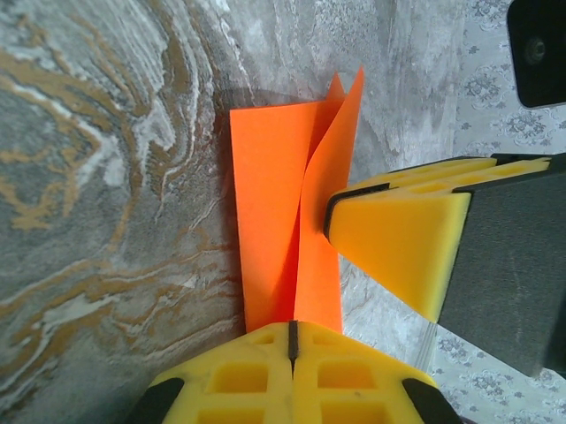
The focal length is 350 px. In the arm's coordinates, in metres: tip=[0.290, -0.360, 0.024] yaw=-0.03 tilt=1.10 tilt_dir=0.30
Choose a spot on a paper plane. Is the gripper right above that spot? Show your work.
Paper plane: pixel (270, 202)
Spot straight below the gripper: (257, 332)
Gap right in the image ≈ -0.001 m
Gap up in the image ≈ 0.038 m
Image right, in the arm's axes = (cos(yaw), sin(yaw)) = (cos(-0.03), sin(-0.03)) = (1.000, -0.030)
Image up, in the arm's axes = (-sin(yaw), cos(yaw)) = (0.030, 1.000)
Move = gap right · image right + gap up · image up = -0.001 · (1.000, -0.030) + 0.038 · (0.030, 1.000) = (0.000, 0.038) m
New position = tip + move = (0.290, -0.360) + (0.000, 0.038) = (0.290, -0.322) m
Length of the move = √(0.000² + 0.038²) = 0.038 m
Lined up (within 0.02 m)? 0.038 ≥ 0.02, so no
